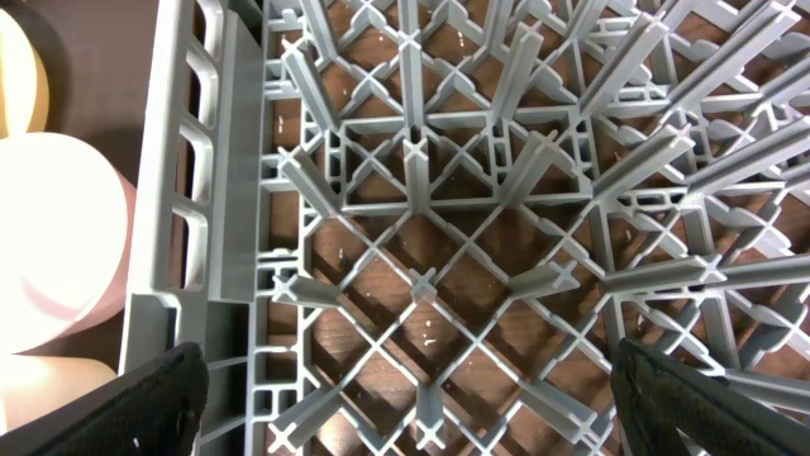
Distance, please: fingertips to the grey rack at pixel (418, 151). (Unit: inches) Just the number.
3.8
How far is the white bowl at pixel (51, 241) laterally from where the fingertips are? (Unit: inches)
left by 8.8
Approach-axis distance from fingertips to the white bowl at pixel (51, 241), please. (Unit: inches) Just the number.
6.2
